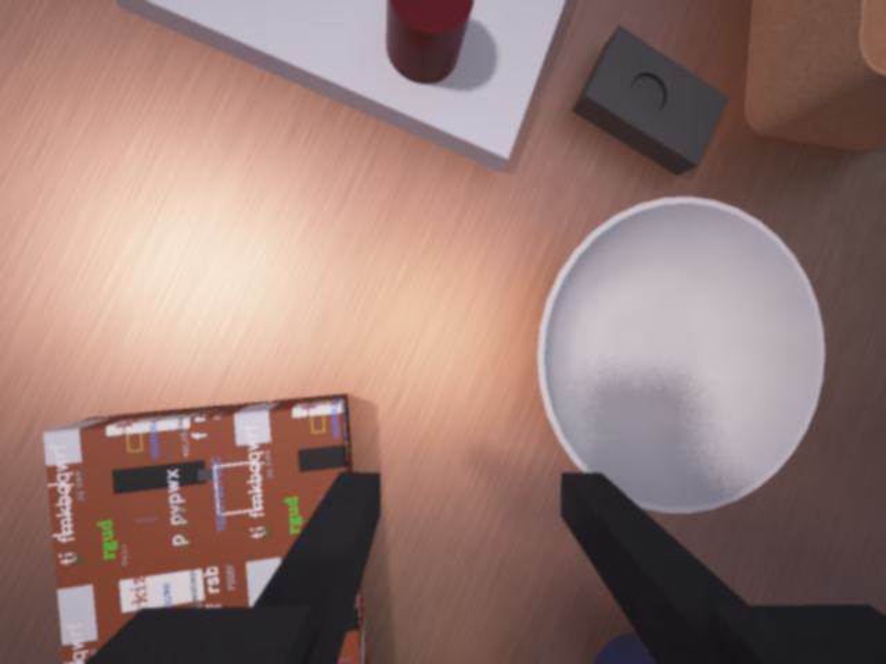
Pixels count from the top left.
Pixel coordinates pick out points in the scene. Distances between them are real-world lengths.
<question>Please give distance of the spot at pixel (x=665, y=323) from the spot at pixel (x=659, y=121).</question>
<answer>109 millimeters</answer>
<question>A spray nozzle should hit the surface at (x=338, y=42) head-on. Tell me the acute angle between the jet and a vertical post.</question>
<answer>0°</answer>
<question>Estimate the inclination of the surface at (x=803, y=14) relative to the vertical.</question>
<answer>0°</answer>
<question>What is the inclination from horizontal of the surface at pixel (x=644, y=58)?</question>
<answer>0°</answer>
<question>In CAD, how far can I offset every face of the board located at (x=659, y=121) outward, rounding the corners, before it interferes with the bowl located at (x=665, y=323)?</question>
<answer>36 millimeters</answer>
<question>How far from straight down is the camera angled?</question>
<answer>8°</answer>
